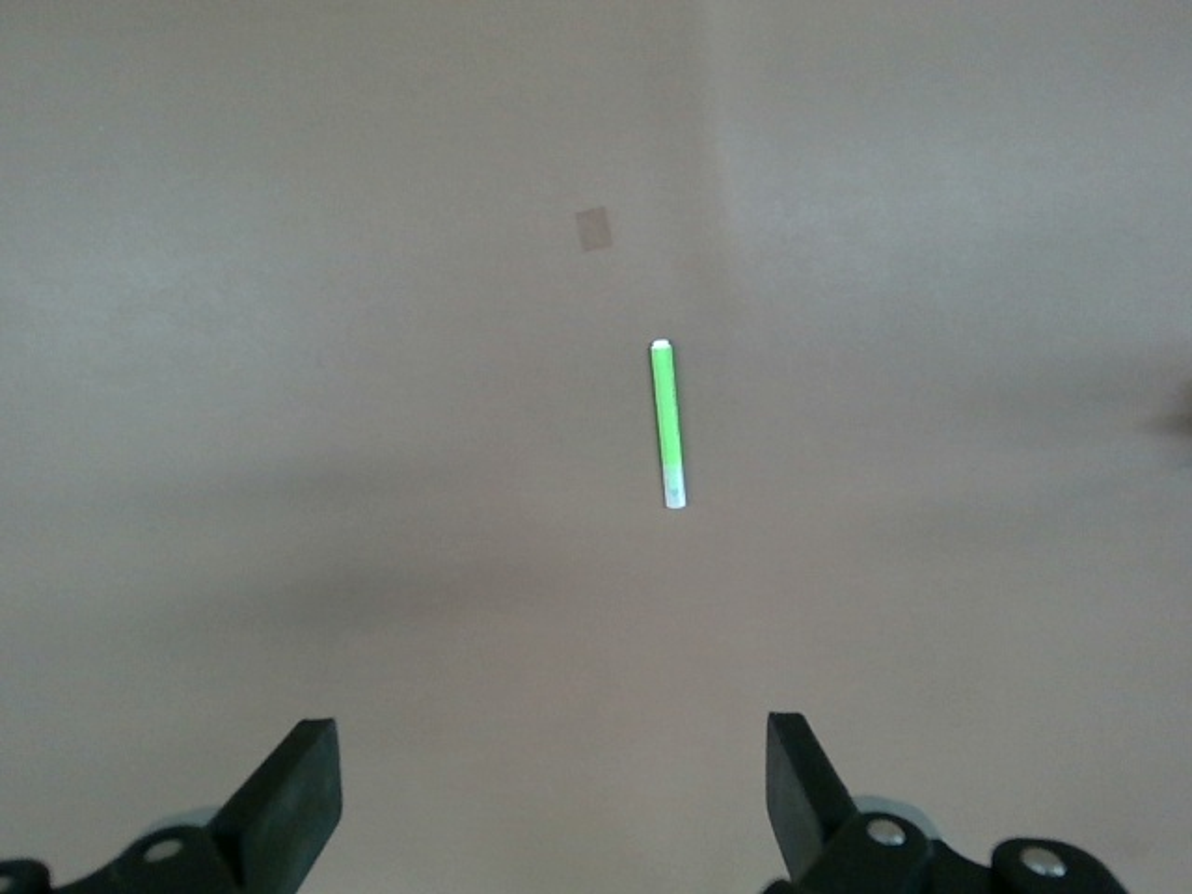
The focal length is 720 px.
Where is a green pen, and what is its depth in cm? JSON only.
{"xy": [660, 352], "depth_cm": 55.6}
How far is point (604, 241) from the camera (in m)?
0.548
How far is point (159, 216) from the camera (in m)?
0.541
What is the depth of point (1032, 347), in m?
0.565
